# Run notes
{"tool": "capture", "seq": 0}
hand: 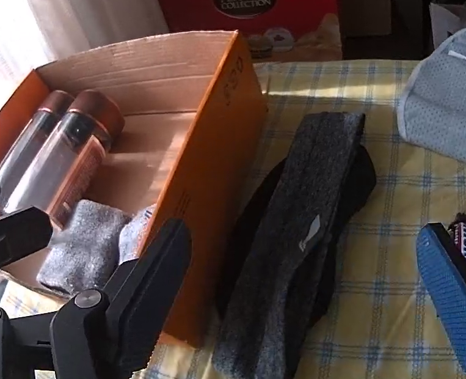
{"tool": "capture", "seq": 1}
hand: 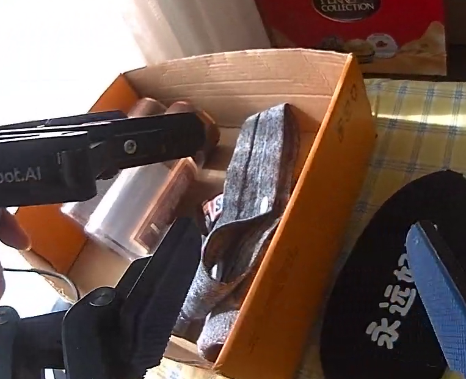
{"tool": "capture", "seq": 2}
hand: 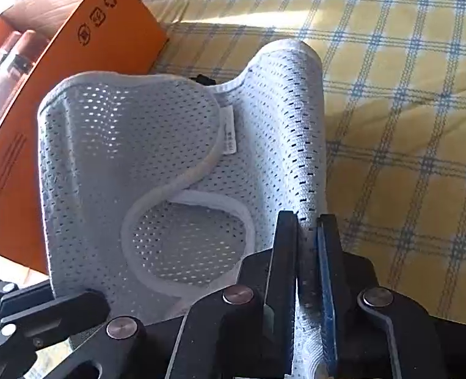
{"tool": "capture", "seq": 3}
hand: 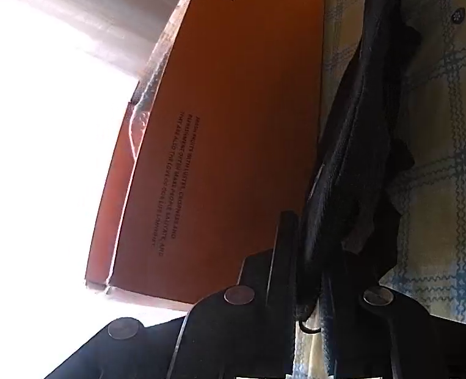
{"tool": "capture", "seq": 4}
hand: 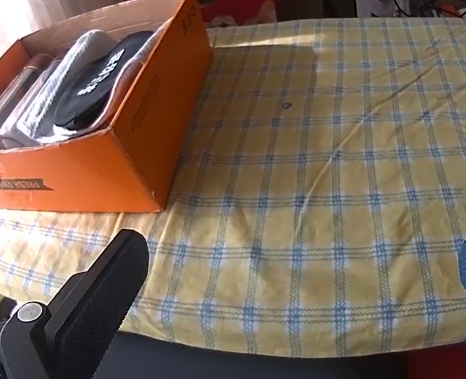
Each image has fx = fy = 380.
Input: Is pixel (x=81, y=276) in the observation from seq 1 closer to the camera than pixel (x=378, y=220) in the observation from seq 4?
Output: Nope
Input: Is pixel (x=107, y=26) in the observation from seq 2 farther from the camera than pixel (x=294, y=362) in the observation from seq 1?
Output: Yep
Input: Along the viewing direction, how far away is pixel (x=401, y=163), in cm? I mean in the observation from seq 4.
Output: Around 29.0 centimeters
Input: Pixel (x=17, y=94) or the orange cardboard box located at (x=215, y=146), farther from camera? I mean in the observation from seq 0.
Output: Pixel (x=17, y=94)
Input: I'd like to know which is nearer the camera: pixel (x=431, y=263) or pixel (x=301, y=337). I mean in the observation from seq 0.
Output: Pixel (x=431, y=263)
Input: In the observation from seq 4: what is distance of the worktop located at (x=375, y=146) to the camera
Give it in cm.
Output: Around 30.9 centimeters
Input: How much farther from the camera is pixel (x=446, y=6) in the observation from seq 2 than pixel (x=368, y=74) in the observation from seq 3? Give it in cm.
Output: 9.0 centimeters
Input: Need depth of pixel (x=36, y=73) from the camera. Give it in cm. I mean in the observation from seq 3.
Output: Around 43.8 centimeters
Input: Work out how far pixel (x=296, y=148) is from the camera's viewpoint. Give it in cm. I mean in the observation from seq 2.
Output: Around 12.8 centimeters
